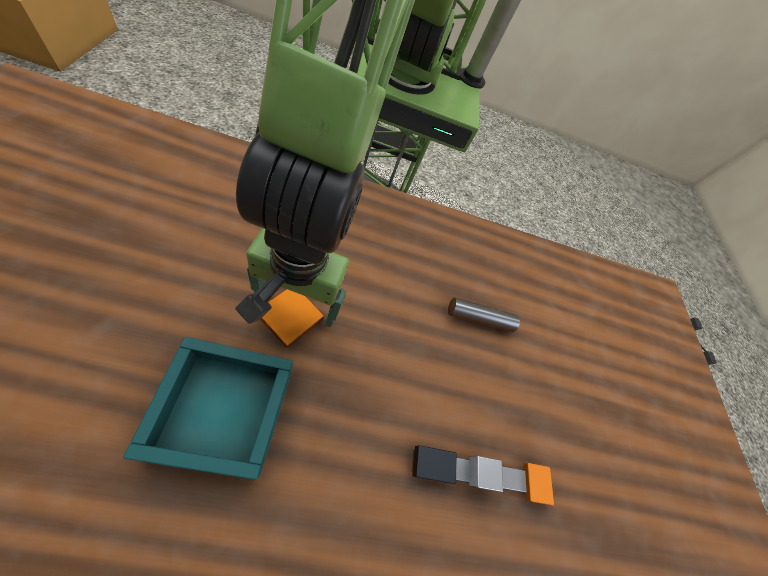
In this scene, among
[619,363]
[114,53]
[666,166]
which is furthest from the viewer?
[666,166]

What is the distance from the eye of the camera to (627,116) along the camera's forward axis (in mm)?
2577

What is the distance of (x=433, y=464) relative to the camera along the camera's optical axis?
1.440ft

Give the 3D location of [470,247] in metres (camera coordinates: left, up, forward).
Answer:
(-0.190, 0.089, 0.688)

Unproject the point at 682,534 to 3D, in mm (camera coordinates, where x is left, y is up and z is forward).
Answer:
(-487, -402, 511)

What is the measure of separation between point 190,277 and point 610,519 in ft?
2.495

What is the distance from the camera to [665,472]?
556mm

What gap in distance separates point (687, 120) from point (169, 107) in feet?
12.287

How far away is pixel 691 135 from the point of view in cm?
262.9

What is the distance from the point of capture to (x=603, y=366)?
63.1 cm

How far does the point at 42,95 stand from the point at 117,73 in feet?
5.465

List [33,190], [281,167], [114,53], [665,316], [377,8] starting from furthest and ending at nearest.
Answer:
[114,53]
[377,8]
[665,316]
[33,190]
[281,167]

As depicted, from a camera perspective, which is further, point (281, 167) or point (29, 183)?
point (29, 183)

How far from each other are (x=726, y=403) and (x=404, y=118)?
95.35 inches

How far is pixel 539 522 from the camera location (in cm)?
46.1

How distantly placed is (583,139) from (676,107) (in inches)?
24.68

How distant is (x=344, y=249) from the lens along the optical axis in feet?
1.954

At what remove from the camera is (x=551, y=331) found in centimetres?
63.8

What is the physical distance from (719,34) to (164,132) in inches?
130.82

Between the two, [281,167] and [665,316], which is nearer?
[281,167]

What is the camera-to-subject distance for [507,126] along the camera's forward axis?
2615 mm

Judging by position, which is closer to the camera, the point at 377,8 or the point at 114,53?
the point at 377,8

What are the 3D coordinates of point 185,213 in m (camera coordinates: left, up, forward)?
(0.343, 0.129, 0.542)
